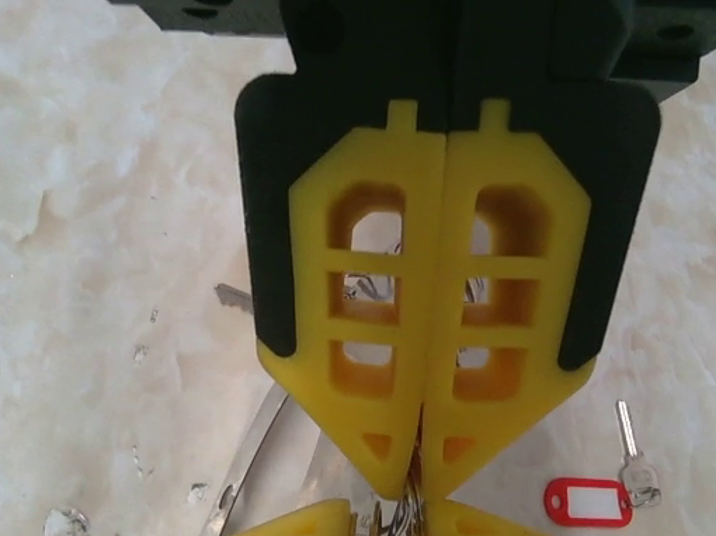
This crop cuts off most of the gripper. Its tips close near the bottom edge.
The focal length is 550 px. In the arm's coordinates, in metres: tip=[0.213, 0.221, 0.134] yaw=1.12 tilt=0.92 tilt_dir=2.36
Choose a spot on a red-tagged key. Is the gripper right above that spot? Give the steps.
Red-tagged key: pixel (576, 503)
Going straight down, the gripper lands at: (376, 528)
Offset right in the image ~ 0.148 m
Offset up in the image ~ 0.018 m
Image right, in the arm's axes = (cos(yaw), sin(yaw)) = (cos(1.12), sin(1.12)) = (0.436, 0.900)
Image up, in the arm's axes = (-sin(yaw), cos(yaw)) = (-0.900, 0.436)
Move = offset right * image right + offset up * image up = 0.148 * (0.436, 0.900) + 0.018 * (-0.900, 0.436) = (0.048, 0.141) m
New position = tip + move = (0.213, 0.221) + (0.048, 0.141) = (0.261, 0.362) m
Distance to move = sqrt(0.048**2 + 0.141**2) = 0.149 m
Lined up (within 0.02 m)? 0.149 >= 0.02, so no
